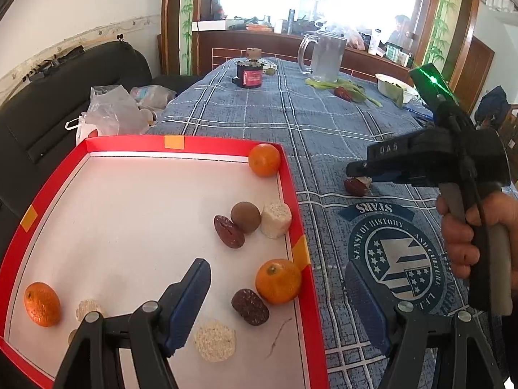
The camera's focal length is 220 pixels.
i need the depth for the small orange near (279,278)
13.3 centimeters.
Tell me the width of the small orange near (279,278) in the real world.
2.9 centimeters.
